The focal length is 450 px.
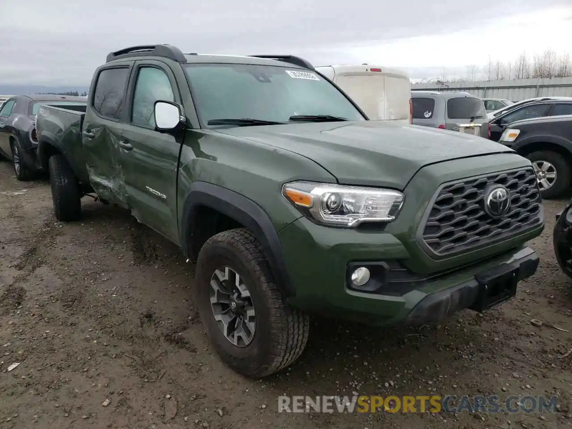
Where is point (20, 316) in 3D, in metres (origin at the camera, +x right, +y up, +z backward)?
(-2.05, -0.78, -3.45)

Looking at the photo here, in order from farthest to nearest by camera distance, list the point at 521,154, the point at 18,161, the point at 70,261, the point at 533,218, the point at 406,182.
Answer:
the point at 18,161, the point at 521,154, the point at 70,261, the point at 533,218, the point at 406,182

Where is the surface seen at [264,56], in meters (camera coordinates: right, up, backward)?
(-0.21, 1.53, -4.36)

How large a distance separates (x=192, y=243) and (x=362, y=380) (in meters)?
1.40

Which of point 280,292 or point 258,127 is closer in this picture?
point 280,292

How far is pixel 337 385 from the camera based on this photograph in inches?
105

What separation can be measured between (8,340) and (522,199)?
347 cm

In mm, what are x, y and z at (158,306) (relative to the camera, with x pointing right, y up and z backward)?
(-1037, -746, -3639)

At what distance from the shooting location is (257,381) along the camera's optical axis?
2.68 m

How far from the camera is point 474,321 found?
337 cm

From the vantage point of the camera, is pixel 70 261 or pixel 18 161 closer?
pixel 70 261

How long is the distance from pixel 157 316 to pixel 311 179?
6.45ft

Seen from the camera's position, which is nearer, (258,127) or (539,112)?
(258,127)

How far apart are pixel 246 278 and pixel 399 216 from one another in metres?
0.88

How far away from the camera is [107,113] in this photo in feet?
13.9

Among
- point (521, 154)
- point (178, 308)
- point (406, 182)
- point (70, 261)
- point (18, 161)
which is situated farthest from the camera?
point (18, 161)

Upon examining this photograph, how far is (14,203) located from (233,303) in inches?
231

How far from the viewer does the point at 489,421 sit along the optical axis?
2.38 metres

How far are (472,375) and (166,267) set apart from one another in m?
2.90

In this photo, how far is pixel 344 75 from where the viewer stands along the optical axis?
7766 millimetres

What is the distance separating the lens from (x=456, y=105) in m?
9.55

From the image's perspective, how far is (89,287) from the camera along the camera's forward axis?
398 centimetres

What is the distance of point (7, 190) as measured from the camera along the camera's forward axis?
8.05m
